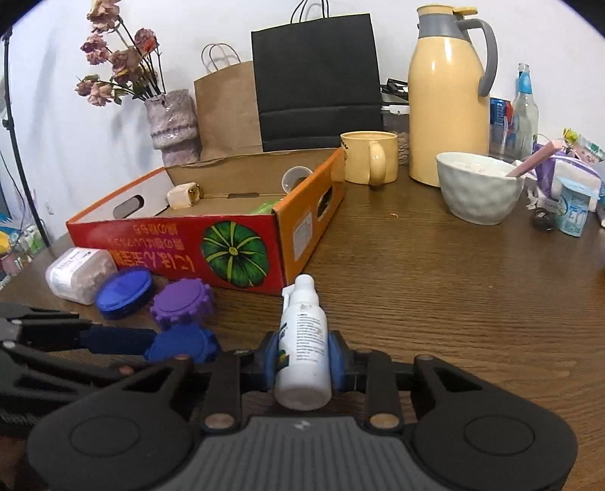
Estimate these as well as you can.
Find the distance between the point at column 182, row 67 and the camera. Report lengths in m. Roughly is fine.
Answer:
0.58 m
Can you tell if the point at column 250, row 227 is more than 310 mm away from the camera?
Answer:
No
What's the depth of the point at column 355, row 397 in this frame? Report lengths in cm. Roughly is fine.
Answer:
14 cm
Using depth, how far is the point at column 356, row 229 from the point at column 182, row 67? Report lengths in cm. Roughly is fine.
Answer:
72 cm
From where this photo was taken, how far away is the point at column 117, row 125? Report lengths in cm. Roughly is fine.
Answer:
74 cm
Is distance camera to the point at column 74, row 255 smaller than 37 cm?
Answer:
Yes
